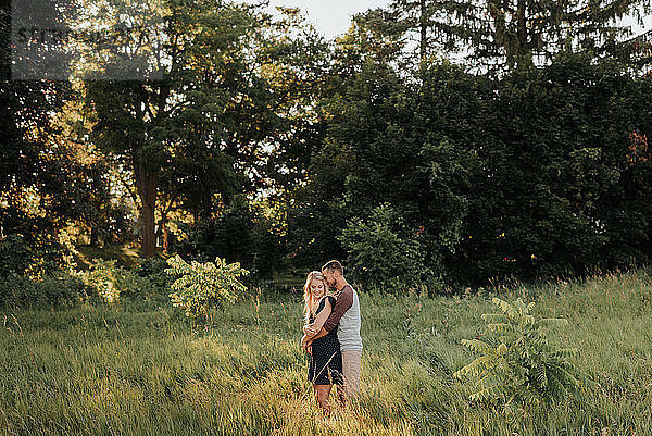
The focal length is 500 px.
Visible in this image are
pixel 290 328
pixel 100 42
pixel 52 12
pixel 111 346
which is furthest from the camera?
pixel 100 42

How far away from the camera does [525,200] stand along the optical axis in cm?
1489

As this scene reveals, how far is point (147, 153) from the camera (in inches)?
859

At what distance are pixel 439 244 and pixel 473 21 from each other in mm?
10528

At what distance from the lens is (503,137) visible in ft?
50.8

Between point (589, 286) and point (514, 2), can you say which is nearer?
point (589, 286)

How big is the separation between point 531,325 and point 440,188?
9808mm

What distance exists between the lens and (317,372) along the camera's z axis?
502cm

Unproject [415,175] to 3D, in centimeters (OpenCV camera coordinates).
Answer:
(252, -119, 1397)

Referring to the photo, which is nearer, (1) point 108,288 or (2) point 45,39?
(1) point 108,288

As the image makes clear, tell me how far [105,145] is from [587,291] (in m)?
20.1

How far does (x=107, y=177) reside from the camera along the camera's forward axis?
61.3ft

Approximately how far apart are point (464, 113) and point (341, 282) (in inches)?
434

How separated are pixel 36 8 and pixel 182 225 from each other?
8591 mm

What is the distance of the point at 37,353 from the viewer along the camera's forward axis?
299 inches

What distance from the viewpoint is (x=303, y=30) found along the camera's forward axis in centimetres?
2625

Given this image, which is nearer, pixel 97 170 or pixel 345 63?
pixel 97 170

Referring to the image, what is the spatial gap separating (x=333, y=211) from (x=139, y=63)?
1300 cm

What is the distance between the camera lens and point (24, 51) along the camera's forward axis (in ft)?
50.5

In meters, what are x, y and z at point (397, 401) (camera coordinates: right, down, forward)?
(0.69, 1.77, 4.80)

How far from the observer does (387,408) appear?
459 cm

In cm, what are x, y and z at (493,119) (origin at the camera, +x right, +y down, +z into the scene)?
(514, -303, 1519)

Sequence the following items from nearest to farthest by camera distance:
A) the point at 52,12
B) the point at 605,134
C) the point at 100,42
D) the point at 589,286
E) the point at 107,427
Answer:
the point at 107,427 < the point at 589,286 < the point at 605,134 < the point at 52,12 < the point at 100,42
